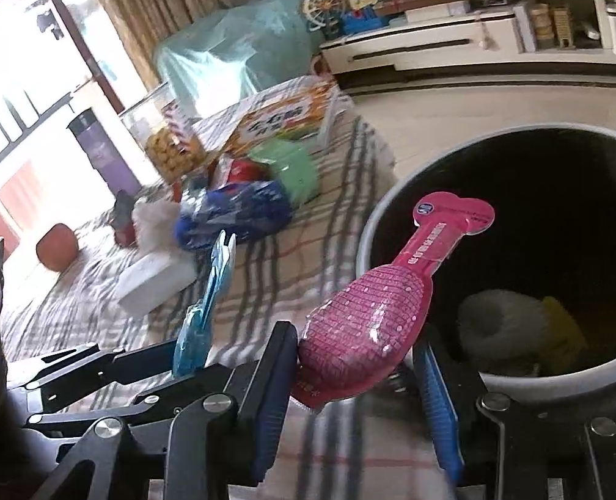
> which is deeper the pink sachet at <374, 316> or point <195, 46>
Point <195, 46>
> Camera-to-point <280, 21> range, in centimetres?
187.0 cm
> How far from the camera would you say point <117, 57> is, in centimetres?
226.8 cm
